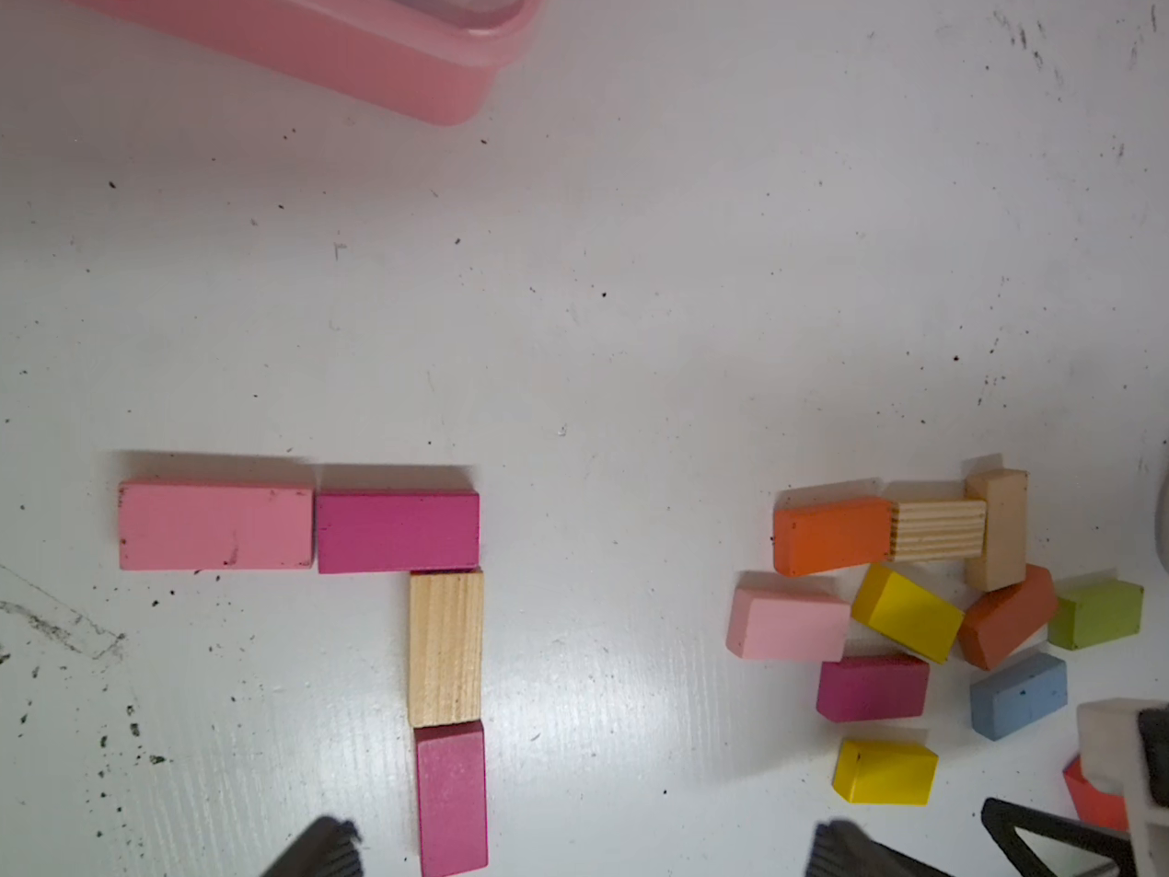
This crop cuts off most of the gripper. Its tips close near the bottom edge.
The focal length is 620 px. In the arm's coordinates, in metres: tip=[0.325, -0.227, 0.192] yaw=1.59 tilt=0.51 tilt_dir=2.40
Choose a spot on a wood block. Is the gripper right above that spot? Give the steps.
Wood block: at (446, 597)
Going straight down, the gripper lands at: (444, 593)
Gap right in the picture ≈ 0.001 m
Gap up in the picture ≈ -0.002 m
Picture right, in the arm's axes = (cos(yaw), sin(yaw)) = (cos(1.59), sin(1.59)) = (-0.019, 1.000)
Picture up, in the arm's axes = (-sin(yaw), cos(yaw)) = (-1.000, -0.019)
Move = gap right * picture right + gap up * picture up = 0.001 * (-0.019, 1.000) + (-0.002) * (-1.000, -0.019) = (0.002, 0.001) m
Target = tip + move = (0.325, -0.227) + (0.002, 0.001) = (0.327, -0.226) m
Distance to move = sqrt(0.002^2 + 0.001^2) = 0.002 m
Lined up (within 0.02 m)? 0.002 < 0.02, so yes
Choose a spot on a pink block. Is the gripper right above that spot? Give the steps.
Pink block: at (189, 528)
Going straight down, the gripper lands at: (444, 593)
Gap right in the picture ≈ -0.085 m
Gap up in the picture ≈ 0.030 m
Picture right, in the arm's axes = (cos(yaw), sin(yaw)) = (cos(1.59), sin(1.59)) = (-0.019, 1.000)
Picture up, in the arm's axes = (-sin(yaw), cos(yaw)) = (-1.000, -0.019)
Move = gap right * picture right + gap up * picture up = -0.085 * (-0.019, 1.000) + 0.030 * (-1.000, -0.019) = (-0.028, -0.086) m
Target = tip + move = (0.325, -0.227) + (-0.028, -0.086) = (0.297, -0.313) m
Distance to move = sqrt((-0.028)^2 + (-0.086)^2) = 0.090 m
Lined up (within 0.02 m)? 0.090 >= 0.02, so no
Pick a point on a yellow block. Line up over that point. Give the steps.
Yellow block: at (900, 608)
Going straight down, the gripper lands at: (444, 593)
Gap right in the picture ≈ 0.230 m
Gap up in the picture ≈ -0.027 m
Picture right, in the arm's axes = (cos(yaw), sin(yaw)) = (cos(1.59), sin(1.59)) = (-0.019, 1.000)
Picture up, in the arm's axes = (-sin(yaw), cos(yaw)) = (-1.000, -0.019)
Move = gap right * picture right + gap up * picture up = 0.230 * (-0.019, 1.000) + (-0.027) * (-1.000, -0.019) = (0.023, 0.231) m
Target = tip + move = (0.325, -0.227) + (0.023, 0.231) = (0.348, 0.004) m
Distance to move = sqrt(0.023^2 + 0.231^2) = 0.232 m
Lined up to begin with (within 0.02 m)? 0.232 >= 0.02, so no
